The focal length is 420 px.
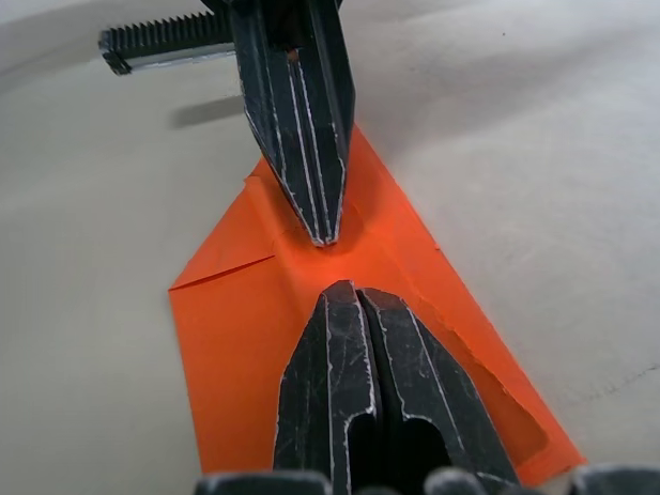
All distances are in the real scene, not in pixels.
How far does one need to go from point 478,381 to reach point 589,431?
2.4cm

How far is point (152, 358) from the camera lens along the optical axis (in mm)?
106

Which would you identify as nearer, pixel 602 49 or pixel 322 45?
pixel 322 45

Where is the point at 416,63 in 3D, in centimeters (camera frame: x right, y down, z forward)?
(3.3, -7.0, 15.9)

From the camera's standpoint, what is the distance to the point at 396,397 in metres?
0.06

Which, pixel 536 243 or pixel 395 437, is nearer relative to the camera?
pixel 395 437

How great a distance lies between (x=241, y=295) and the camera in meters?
0.12

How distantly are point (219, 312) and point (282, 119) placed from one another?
2.15 inches

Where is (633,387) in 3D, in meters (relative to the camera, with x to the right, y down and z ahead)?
(0.067, 0.031, 0.091)

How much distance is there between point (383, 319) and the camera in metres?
0.07

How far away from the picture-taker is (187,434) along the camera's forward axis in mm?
96

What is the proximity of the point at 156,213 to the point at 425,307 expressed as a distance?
8.7 cm

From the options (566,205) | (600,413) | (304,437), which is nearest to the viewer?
(304,437)

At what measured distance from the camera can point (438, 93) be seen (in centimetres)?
14.8

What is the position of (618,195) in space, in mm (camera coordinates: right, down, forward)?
(83, -15, 118)

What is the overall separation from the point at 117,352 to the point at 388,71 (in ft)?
0.43

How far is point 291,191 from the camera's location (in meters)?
0.11

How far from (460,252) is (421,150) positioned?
3.9 centimetres

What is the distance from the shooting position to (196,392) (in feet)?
0.33

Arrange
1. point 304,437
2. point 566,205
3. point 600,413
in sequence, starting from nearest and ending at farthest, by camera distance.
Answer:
point 304,437, point 600,413, point 566,205

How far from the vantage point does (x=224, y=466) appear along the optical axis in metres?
0.09

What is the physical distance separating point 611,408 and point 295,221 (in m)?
0.09

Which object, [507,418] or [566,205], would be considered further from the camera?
[566,205]
